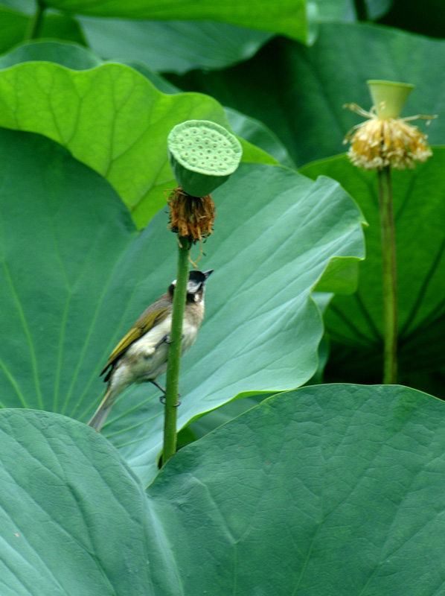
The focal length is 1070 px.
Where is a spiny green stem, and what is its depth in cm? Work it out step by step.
Location: (175, 352)
Edges: (164, 463), (184, 238)
Apparent size = √((184 - 164)² + (463 - 238)²) = 226 px
True size ≈ 19.3 cm
Depth = focal length × true size / apparent size = 1070 × 19.3 / 226 = 91.4 cm
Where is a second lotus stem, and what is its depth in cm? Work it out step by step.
Location: (388, 275)
Edges: (385, 167), (391, 384)
Apparent size = √((391 - 385)² + (384 - 167)²) = 217 px
True size ≈ 25.7 cm
Depth = focal length × true size / apparent size = 1070 × 25.7 / 217 = 126.7 cm
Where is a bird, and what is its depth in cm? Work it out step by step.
Location: (150, 345)
Edges: (88, 424), (211, 269)
Apparent size = √((211 - 88)² + (424 - 269)²) = 198 px
True size ≈ 21.4 cm
Depth = focal length × true size / apparent size = 1070 × 21.4 / 198 = 115.6 cm
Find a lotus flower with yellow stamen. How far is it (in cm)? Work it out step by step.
Location: (387, 131)
Edges: (385, 81), (388, 165)
Apparent size = √((388 - 385)² + (165 - 81)²) = 84 px
True size ≈ 10.0 cm
Depth = focal length × true size / apparent size = 1070 × 10.0 / 84 = 127.4 cm
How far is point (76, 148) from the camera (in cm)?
135.2
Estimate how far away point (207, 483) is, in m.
0.955
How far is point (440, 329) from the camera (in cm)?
153.9
